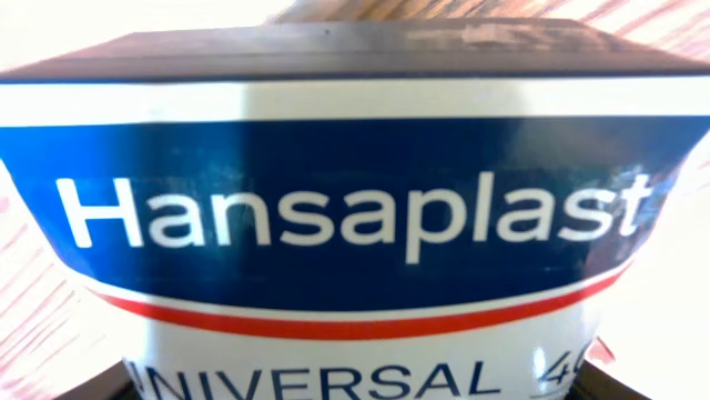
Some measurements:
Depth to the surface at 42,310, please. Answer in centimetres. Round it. 18 centimetres.
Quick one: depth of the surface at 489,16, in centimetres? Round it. 11 centimetres.
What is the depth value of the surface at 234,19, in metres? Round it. 0.11 metres.
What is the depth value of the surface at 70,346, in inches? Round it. 8 inches.
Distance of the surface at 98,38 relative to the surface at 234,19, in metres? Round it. 0.05 metres.
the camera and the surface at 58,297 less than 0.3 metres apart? Yes.
